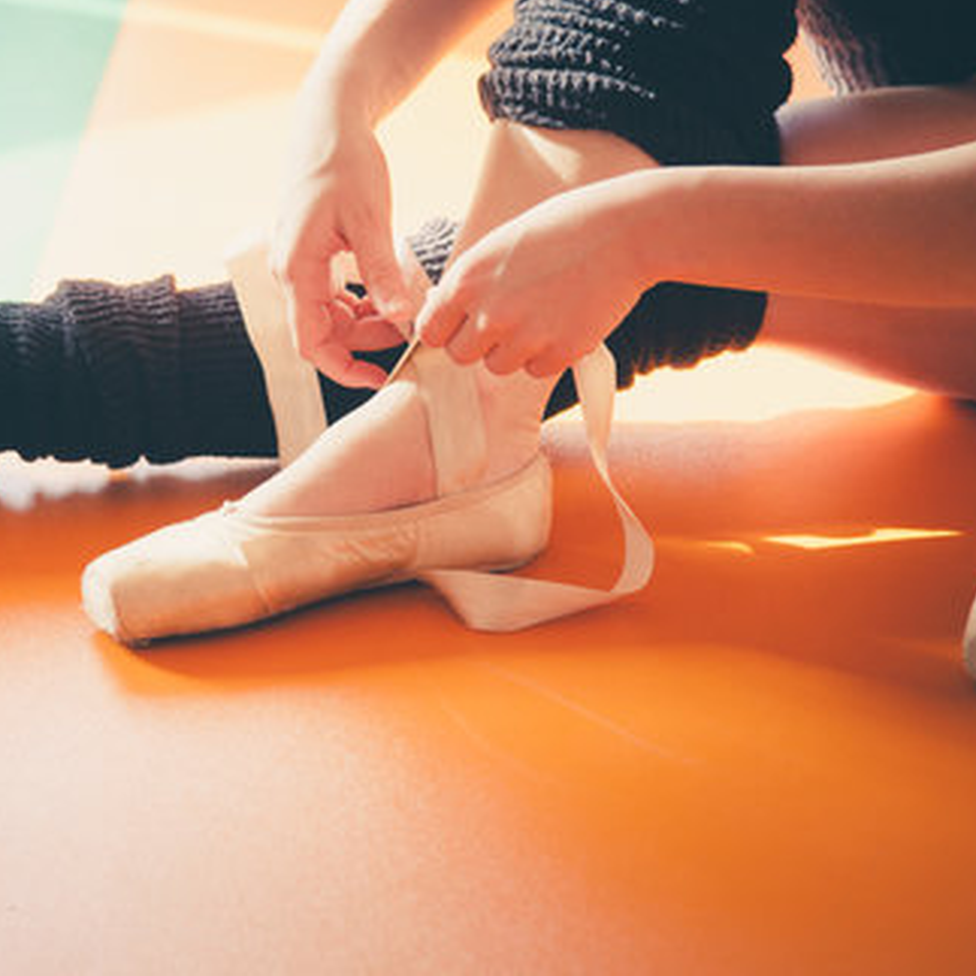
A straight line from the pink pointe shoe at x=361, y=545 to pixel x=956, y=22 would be three hundred seventy-six millimetres long.
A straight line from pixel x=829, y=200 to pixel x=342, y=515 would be two hundred fifty-three millimetres long.
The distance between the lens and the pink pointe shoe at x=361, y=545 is eight hundred eighty-seven millimetres.
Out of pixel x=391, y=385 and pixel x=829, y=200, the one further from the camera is pixel x=391, y=385.
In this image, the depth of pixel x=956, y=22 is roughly nine hundred twenty-seven millimetres.
